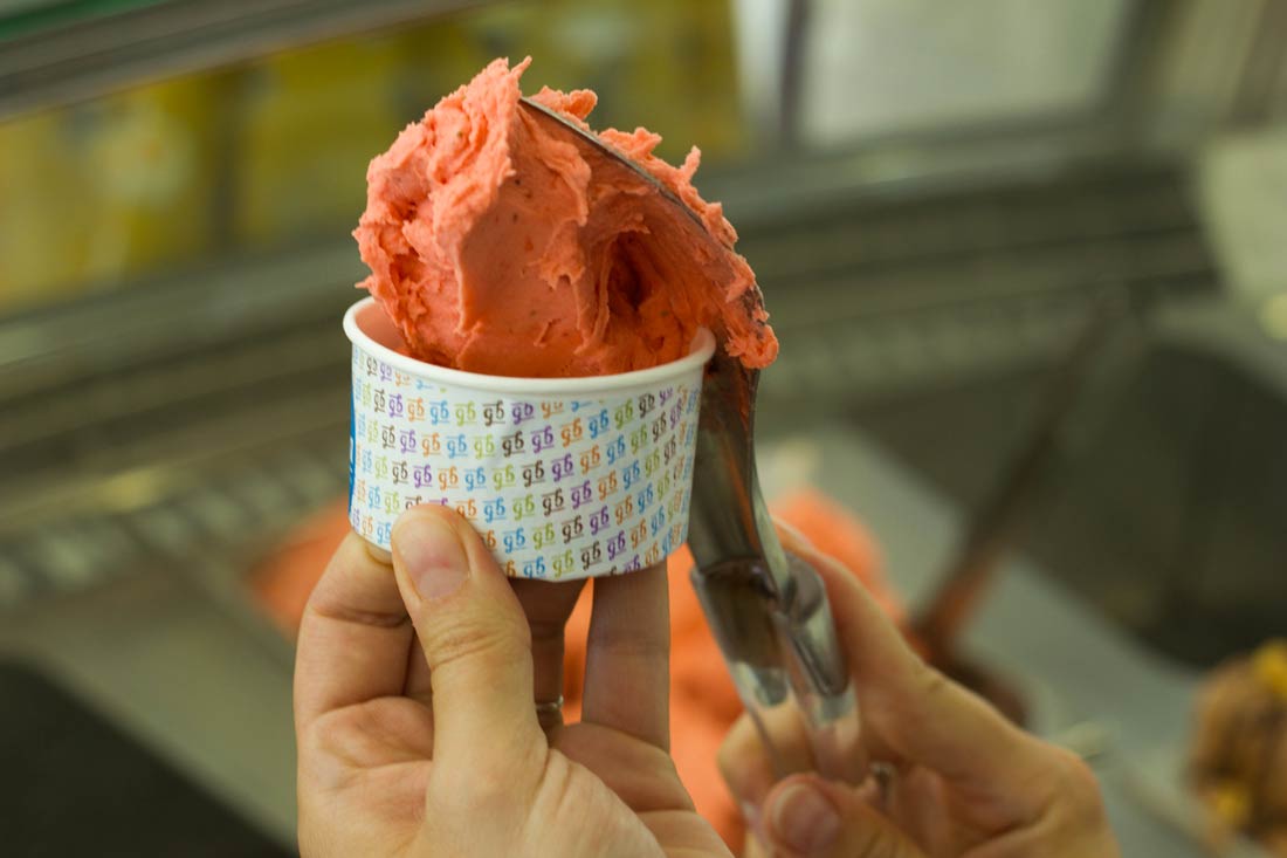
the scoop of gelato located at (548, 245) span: 0.09m
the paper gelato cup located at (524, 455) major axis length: 0.07m
